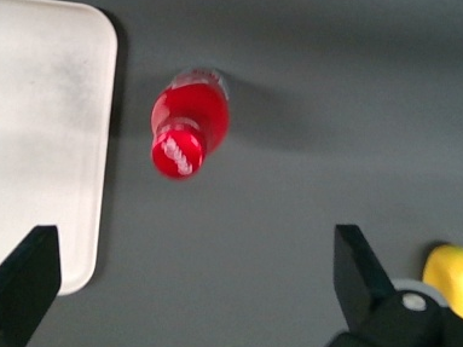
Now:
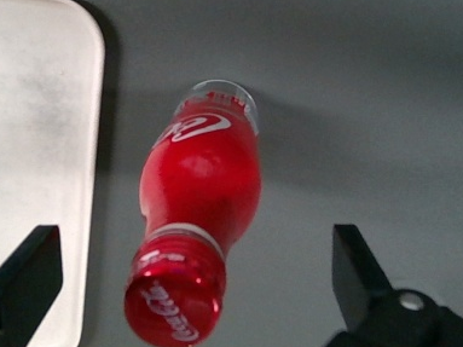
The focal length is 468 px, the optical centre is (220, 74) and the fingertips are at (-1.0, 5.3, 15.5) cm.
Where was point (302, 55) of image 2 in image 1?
[260, 47]
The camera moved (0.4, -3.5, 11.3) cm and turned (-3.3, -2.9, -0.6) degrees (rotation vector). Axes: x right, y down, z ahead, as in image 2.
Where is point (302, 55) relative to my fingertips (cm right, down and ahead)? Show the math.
Match in image 1: (260, 47)
Lens distortion: small
Corrected for the turn = (260, 47) rotated by (3.3, 2.9, 0.6) degrees = (285, 20)
Parallax in y = 20 - 55 = -35 px
Pixels from centre = 20 - 74 = -54 px
Depth = (focal length * move down - pixels from centre * move ahead) / parallax = (468 * (-3.5) - (-54) * 11.3) / (-35) = (-1638 - (-610.2)) / (-35) = -1027.8 / (-35) = 29.4 cm
Right of the camera = (x - centre x) * depth / focal length = (302 - 220) * 29.4 / 468 = 5.2 cm
Down from the camera = (y - centre y) * depth / focal length = (55 - 74) * 29.4 / 468 = -1.2 cm
From the fingertips = (right, down, depth) - fingertips = (5.2, -1.2, 29.4) - (-1.0, 5.3, 15.5) = (6.2, -6.5, 13.9) cm
Between the fingers? no
